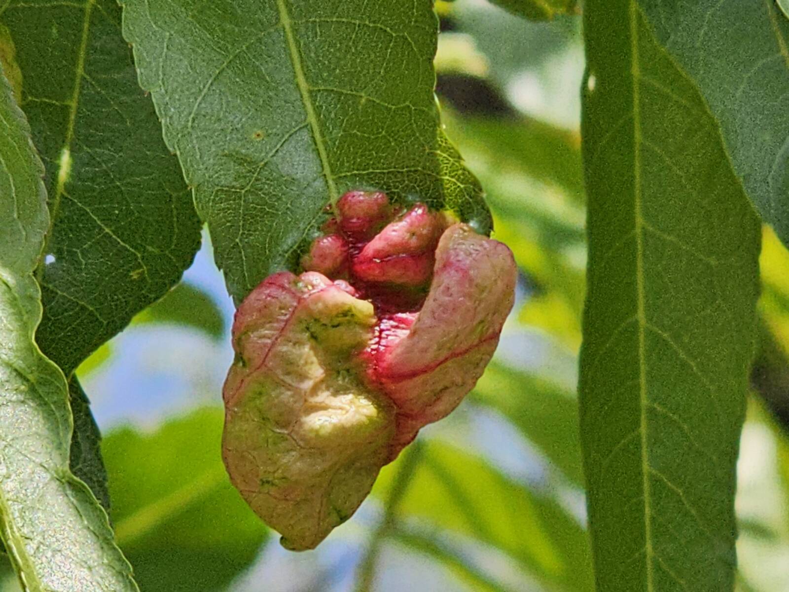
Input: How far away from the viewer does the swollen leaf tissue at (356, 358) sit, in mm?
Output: Around 218 millimetres.
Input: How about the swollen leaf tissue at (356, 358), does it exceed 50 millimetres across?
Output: no
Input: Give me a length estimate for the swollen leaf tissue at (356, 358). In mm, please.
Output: Roughly 41 millimetres at its longest.
